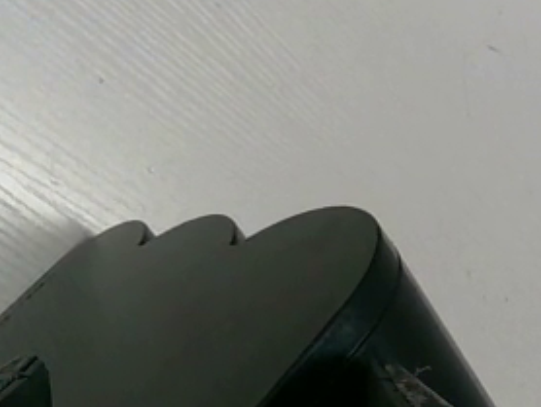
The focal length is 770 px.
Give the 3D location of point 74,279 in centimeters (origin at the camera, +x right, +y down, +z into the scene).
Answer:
(-7.3, 2.8, 28.1)

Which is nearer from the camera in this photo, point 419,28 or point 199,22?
point 199,22

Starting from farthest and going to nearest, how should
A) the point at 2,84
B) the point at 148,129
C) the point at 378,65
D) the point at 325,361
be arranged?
1. the point at 378,65
2. the point at 148,129
3. the point at 2,84
4. the point at 325,361

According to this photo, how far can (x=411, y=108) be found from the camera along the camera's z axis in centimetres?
41.6

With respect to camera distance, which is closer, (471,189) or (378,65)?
(378,65)

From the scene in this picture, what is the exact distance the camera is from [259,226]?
1.178ft

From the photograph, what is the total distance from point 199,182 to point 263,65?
0.07m

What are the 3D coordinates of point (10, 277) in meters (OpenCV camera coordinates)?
(-0.101, 0.029, 0.292)

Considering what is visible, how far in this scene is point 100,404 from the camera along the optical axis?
0.603 feet

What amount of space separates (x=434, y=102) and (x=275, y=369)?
305 mm

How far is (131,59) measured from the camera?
0.33m

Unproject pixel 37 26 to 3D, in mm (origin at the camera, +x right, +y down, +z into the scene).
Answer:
(-91, -69, 304)

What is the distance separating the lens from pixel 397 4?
414 mm

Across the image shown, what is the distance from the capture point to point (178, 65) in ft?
1.11

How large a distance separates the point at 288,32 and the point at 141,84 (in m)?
0.08

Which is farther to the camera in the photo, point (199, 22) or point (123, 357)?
point (199, 22)

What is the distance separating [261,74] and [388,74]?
0.08m

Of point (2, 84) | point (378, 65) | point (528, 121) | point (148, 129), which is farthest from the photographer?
point (528, 121)

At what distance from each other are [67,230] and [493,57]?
0.27 m

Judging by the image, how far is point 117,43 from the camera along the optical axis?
32.3cm

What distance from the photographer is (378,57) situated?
0.41 meters

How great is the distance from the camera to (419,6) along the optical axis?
0.42 meters

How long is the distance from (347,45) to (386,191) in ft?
0.25
